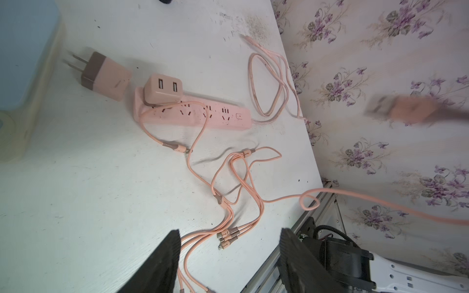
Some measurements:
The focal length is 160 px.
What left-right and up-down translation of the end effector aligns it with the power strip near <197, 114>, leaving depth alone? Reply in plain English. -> Go 5.9 cm to the left and 0.3 cm up.
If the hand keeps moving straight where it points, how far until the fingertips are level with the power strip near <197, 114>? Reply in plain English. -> The power strip near <197, 114>: 21.2 cm.
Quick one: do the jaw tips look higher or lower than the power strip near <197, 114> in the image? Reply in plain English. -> The jaw tips are lower in the image.
